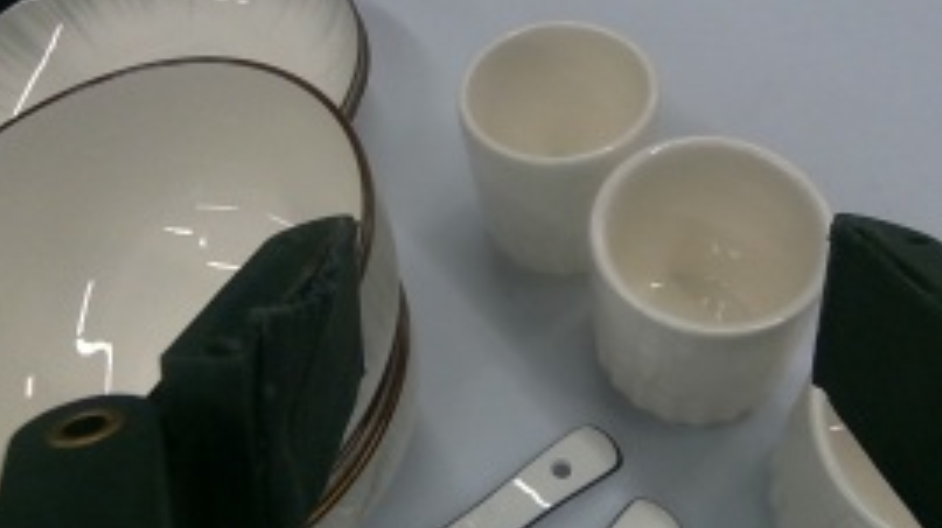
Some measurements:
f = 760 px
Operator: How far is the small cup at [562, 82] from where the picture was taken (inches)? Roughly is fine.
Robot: 10 inches
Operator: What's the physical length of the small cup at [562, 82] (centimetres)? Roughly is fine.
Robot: 8 centimetres
